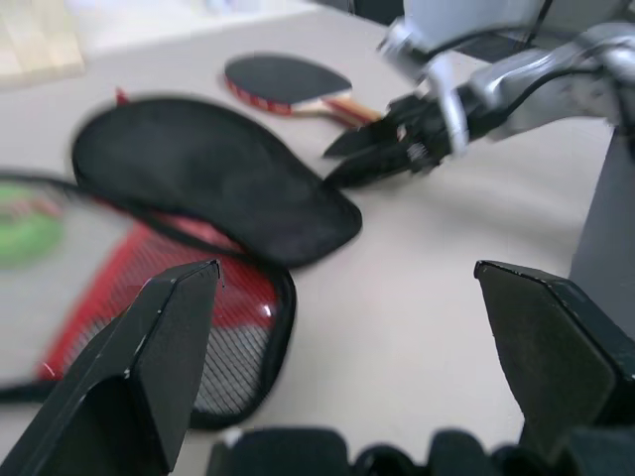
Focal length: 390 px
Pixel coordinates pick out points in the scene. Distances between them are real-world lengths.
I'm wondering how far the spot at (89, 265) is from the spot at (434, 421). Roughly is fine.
Roughly 24 centimeters in a straight line.
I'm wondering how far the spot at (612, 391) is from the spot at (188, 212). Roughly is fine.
Roughly 28 centimeters in a straight line.
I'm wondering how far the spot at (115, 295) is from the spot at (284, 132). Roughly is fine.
Roughly 26 centimeters in a straight line.
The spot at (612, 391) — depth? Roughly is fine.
6 centimeters, roughly.
